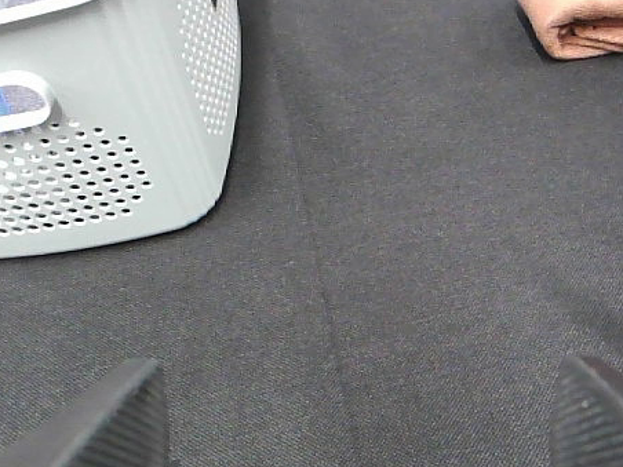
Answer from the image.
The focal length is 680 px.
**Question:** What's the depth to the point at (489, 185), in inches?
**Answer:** 18.4 inches

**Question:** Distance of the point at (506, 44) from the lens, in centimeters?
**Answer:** 56.0 centimeters

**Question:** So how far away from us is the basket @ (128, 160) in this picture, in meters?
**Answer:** 0.430 meters

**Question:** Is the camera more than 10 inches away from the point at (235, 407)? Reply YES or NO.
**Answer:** YES

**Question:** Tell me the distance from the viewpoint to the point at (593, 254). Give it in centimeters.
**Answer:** 41.8 centimeters

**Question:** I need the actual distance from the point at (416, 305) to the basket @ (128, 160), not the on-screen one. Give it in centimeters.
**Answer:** 19.9 centimeters

